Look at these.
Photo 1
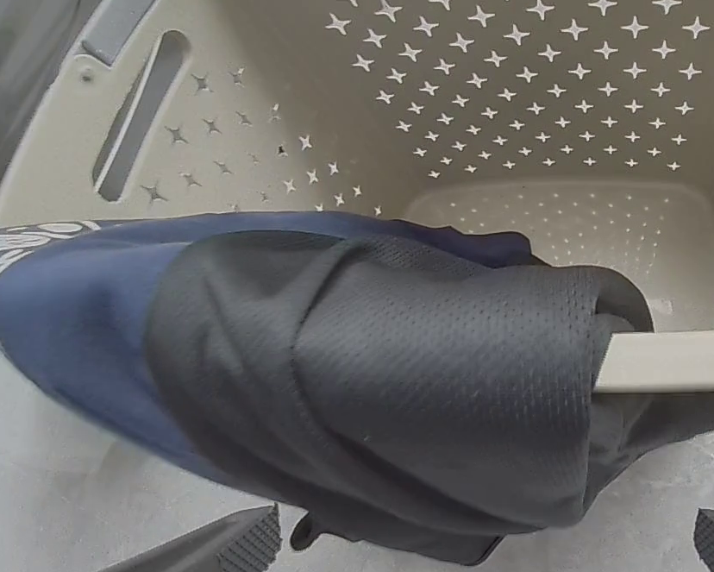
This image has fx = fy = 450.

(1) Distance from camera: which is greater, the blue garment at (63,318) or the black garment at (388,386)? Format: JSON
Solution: {"result": "blue garment"}
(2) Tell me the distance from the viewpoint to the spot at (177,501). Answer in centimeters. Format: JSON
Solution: {"result_cm": 54}
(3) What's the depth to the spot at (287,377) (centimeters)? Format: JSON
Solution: {"result_cm": 10}
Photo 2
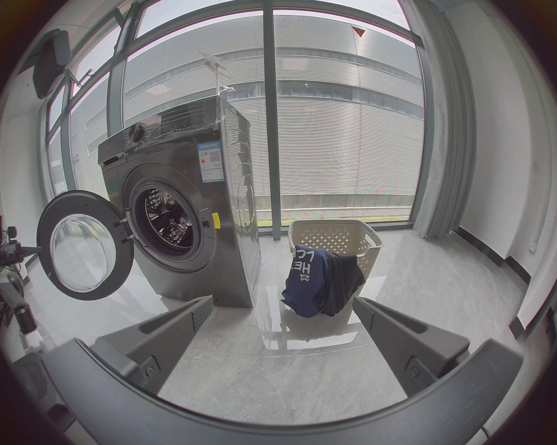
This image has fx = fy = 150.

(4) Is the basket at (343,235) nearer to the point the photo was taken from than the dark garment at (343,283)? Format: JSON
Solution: {"result": false}
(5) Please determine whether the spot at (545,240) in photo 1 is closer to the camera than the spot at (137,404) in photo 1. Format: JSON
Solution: {"result": false}
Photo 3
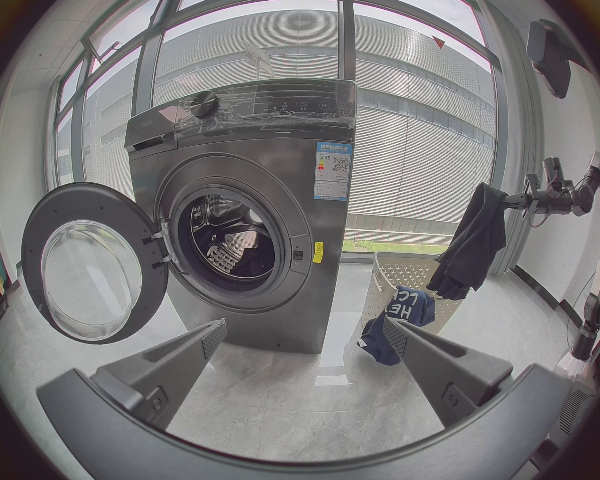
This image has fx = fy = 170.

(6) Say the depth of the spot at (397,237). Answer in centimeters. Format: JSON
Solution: {"result_cm": 120}
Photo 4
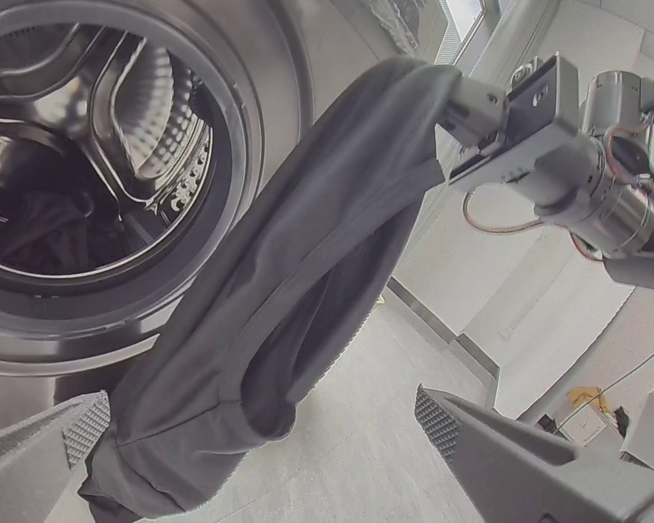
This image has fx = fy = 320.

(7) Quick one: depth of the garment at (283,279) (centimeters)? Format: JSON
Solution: {"result_cm": 17}
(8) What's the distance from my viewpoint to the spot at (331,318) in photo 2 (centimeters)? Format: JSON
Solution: {"result_cm": 59}
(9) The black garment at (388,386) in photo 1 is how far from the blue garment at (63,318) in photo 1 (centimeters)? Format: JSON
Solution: {"result_cm": 10}
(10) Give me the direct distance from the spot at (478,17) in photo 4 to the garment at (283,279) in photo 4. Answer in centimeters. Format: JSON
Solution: {"result_cm": 241}
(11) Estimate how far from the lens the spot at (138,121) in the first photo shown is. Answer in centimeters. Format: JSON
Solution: {"result_cm": 25}
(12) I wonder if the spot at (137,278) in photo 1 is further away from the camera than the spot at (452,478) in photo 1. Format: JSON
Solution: {"result": true}
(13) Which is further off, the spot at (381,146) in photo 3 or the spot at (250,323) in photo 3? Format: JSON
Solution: {"result": "spot at (381,146) in photo 3"}
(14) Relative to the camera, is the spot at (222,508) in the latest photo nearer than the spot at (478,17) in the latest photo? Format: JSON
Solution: {"result": true}
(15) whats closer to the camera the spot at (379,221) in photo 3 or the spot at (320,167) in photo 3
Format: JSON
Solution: {"result": "spot at (320,167) in photo 3"}
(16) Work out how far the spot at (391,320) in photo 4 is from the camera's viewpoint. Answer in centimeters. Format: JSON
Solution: {"result_cm": 205}
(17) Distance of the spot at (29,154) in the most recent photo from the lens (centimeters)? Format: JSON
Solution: {"result_cm": 34}
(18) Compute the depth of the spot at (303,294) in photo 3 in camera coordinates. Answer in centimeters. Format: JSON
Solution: {"result_cm": 43}
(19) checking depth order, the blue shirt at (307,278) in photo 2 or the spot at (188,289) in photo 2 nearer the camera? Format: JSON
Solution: {"result": "blue shirt at (307,278) in photo 2"}
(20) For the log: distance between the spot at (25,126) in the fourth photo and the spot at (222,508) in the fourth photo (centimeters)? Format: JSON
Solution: {"result_cm": 74}
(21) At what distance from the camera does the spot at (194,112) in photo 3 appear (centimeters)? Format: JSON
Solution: {"result_cm": 24}
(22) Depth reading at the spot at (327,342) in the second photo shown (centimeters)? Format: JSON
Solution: {"result_cm": 50}
